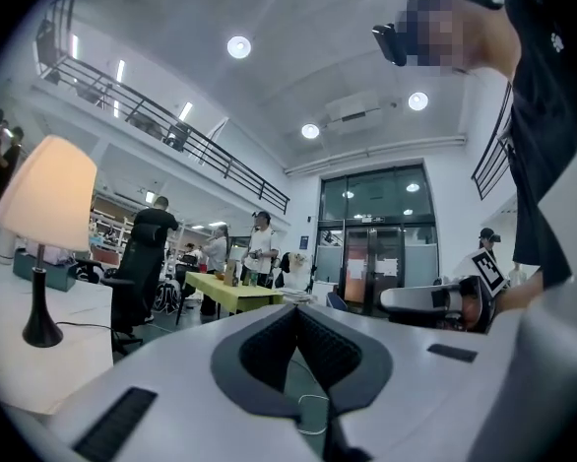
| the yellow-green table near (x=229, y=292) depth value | 1.15 m |
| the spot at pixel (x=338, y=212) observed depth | 4.65 m |
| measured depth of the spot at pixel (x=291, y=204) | 5.47 m |
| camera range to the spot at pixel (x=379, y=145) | 3.69 m |
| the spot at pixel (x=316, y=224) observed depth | 4.80 m |
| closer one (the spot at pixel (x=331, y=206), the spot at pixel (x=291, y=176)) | the spot at pixel (x=331, y=206) |
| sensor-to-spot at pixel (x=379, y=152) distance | 3.73 m |
